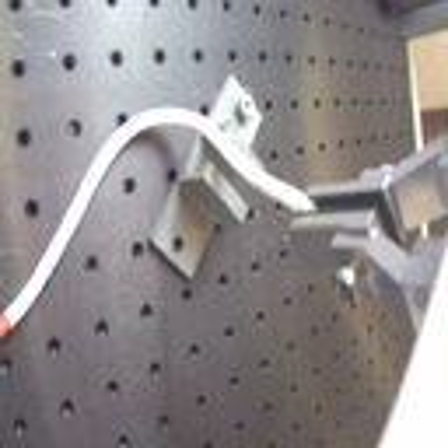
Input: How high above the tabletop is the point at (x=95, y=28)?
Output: ~0.0 inches
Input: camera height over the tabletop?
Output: ~6.8 inches
